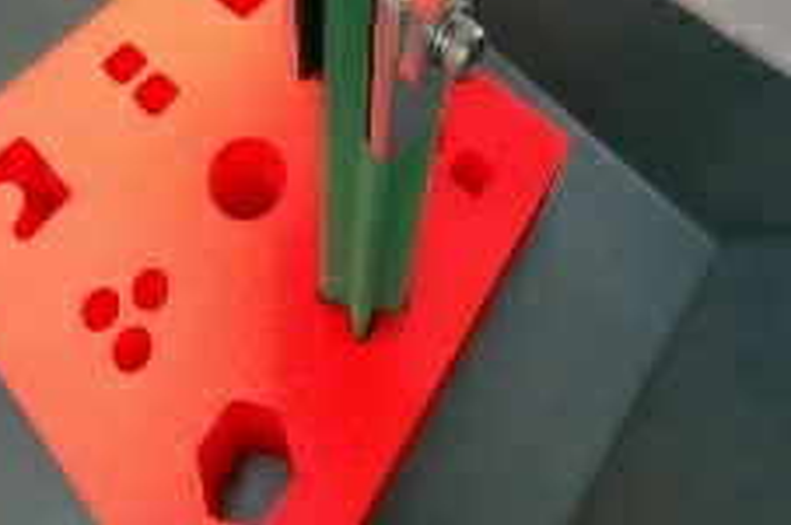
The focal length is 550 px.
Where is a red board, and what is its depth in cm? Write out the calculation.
Pixel: (127, 232)
Endpoints: (80, 28), (411, 435)
Size in the image = sqrt((411 - 80)^2 + (435 - 28)^2) = 525 px
True size ≈ 22.8 cm
Depth = focal length * true size / size in the image = 550 * 22.8 / 525 = 23.9 cm
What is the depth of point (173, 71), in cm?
27.9
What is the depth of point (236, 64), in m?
0.28
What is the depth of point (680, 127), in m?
0.29
